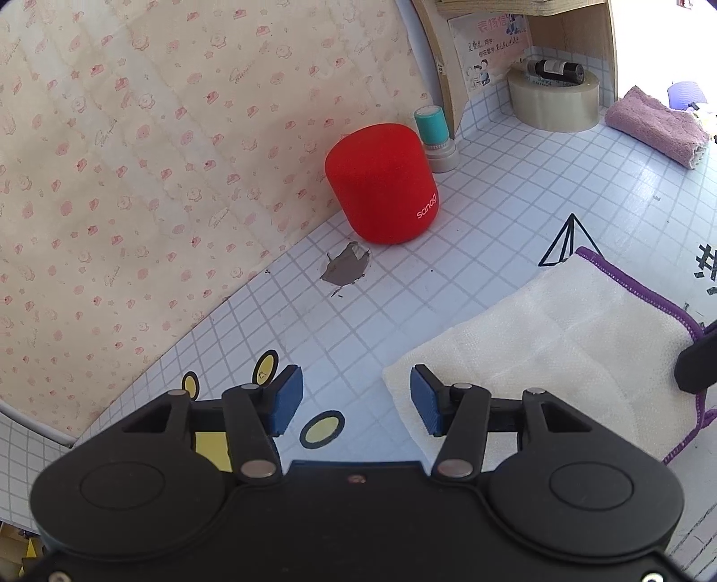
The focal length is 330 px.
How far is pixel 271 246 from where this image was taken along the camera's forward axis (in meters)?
0.308

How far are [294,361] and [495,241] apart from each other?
0.174 meters

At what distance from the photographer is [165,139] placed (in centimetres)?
19.6

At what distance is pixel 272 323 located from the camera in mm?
267

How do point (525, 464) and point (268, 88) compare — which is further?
point (268, 88)

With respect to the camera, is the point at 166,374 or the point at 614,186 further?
the point at 166,374

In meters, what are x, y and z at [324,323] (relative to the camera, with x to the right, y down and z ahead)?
(-0.024, 0.023, 0.248)

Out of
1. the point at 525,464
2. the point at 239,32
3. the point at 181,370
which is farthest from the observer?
the point at 181,370

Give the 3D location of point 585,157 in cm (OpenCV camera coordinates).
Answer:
(21.9, -13.0, 24.3)

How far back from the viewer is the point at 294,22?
19.0cm

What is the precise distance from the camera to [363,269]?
0.264 metres

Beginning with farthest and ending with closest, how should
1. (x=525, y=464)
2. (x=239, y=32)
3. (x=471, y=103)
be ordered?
(x=471, y=103)
(x=239, y=32)
(x=525, y=464)

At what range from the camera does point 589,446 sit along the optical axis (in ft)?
0.181

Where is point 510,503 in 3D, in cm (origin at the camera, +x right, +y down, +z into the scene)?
(2.8, 3.8, 4.6)

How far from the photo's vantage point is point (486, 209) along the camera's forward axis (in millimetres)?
254

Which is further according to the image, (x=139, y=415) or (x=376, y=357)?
(x=376, y=357)

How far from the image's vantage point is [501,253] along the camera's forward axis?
22.4cm

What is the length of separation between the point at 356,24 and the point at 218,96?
131 millimetres

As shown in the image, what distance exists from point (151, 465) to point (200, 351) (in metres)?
0.250

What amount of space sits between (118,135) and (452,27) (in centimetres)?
30.5

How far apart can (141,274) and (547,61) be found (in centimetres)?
45.4

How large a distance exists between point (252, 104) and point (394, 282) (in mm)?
175

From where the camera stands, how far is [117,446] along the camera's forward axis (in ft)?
0.182
